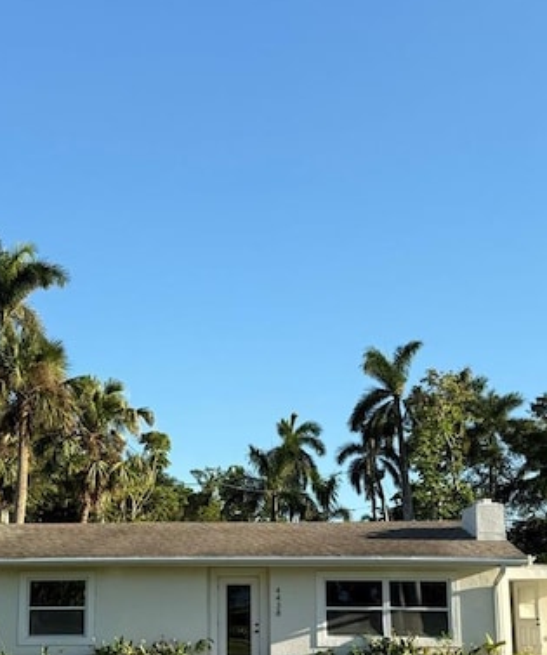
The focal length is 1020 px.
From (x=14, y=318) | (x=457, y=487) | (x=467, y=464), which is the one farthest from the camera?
(x=467, y=464)

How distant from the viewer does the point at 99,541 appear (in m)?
21.7

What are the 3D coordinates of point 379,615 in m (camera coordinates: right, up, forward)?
(2.06, -5.64, 20.29)

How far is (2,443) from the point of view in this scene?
3381cm

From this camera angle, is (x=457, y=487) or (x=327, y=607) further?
(x=457, y=487)

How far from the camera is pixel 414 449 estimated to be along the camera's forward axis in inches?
1810

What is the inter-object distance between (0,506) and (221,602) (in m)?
20.6

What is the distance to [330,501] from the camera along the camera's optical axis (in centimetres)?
6488

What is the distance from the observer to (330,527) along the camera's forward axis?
2340 centimetres

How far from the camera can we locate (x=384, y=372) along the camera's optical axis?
47.6 meters

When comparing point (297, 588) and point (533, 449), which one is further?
point (533, 449)

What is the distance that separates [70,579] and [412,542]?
697 centimetres

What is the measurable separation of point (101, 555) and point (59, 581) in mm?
1320

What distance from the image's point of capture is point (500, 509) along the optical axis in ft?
73.7

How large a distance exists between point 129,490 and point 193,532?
24.4 m

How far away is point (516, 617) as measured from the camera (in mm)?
25000

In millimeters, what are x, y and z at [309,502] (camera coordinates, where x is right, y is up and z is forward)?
(2207, -10740, 63147)

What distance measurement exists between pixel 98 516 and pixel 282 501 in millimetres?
22714

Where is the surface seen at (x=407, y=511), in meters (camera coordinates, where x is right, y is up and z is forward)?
(5.77, -7.96, 44.73)

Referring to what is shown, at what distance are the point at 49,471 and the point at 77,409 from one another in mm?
6180

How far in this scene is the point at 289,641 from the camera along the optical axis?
2027 centimetres

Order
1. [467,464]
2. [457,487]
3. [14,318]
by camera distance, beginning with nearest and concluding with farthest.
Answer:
[14,318] < [457,487] < [467,464]

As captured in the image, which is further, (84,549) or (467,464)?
(467,464)
